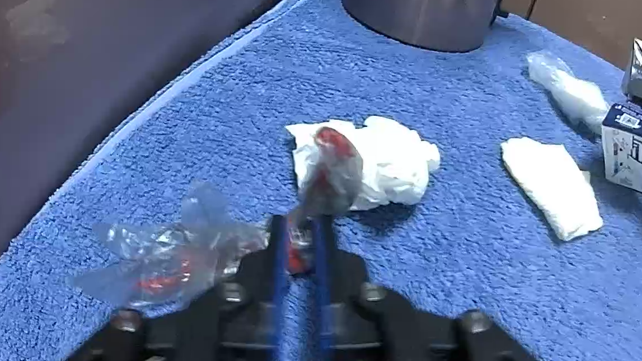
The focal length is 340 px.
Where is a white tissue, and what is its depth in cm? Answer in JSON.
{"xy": [398, 160], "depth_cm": 14.1}
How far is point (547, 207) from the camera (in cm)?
14.8
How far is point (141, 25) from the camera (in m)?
0.183
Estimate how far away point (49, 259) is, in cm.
11.9
